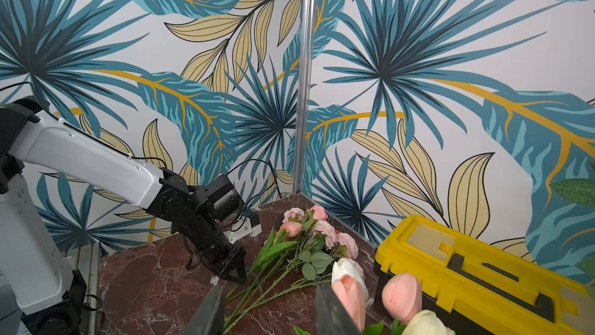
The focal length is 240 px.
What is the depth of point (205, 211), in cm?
44.9
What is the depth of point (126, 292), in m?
0.571
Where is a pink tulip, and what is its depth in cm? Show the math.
Position in the image: (401, 294)
Edges: (389, 311), (419, 281)
Size in the image = √((419 - 389)² + (311 - 281)²) = 42 px
Real size ≈ 4.0 cm
Distance = focal length × real size / size in the image = 240 × 4.0 / 42 = 22.9 cm
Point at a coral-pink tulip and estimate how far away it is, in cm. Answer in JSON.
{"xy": [318, 211], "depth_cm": 72.0}
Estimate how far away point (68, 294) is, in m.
0.393
